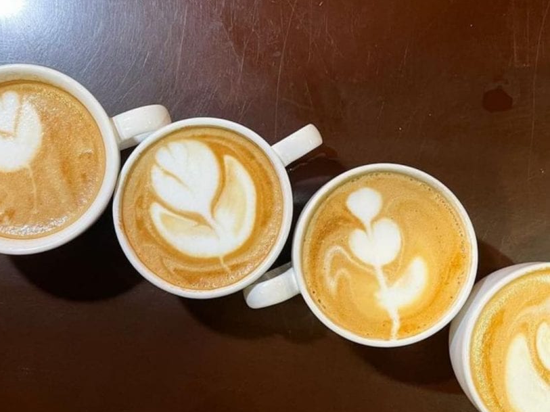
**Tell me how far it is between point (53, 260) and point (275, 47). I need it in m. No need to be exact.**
approx 0.16 m

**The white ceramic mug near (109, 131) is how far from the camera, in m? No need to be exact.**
Depth: 0.44 m.

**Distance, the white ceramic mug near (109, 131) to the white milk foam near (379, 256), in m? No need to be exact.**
roughly 0.14 m

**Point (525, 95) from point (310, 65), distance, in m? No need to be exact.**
About 0.11 m apart.

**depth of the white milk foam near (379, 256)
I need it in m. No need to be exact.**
Somewhere near 0.46 m.

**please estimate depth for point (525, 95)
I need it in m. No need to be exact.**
I'd estimate 0.50 m.

